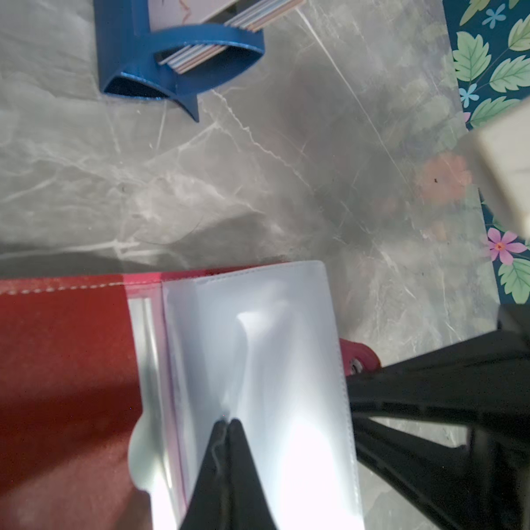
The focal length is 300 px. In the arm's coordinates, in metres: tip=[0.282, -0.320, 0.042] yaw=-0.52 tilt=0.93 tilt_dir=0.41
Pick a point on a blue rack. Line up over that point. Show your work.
Blue rack: pixel (133, 76)
Going straight down, the gripper lands at: (189, 415)
Gap right in the image ≈ -0.038 m
Gap up in the image ≈ 0.113 m
Image right, in the arm's axes = (cos(yaw), sin(yaw)) = (cos(-0.52), sin(-0.52)) = (0.868, -0.497)
Image up, in the arm's axes = (-sin(yaw), cos(yaw)) = (0.497, 0.868)
Move = gap right · image right + gap up · image up = -0.038 · (0.868, -0.497) + 0.113 · (0.497, 0.868) = (0.023, 0.117) m
Goal = tip + move = (0.282, -0.320) + (0.023, 0.117) = (0.305, -0.203) m
Distance to move = √(0.023² + 0.117²) = 0.119 m
Lined up before moving (within 0.02 m)? 0.119 ≥ 0.02, so no
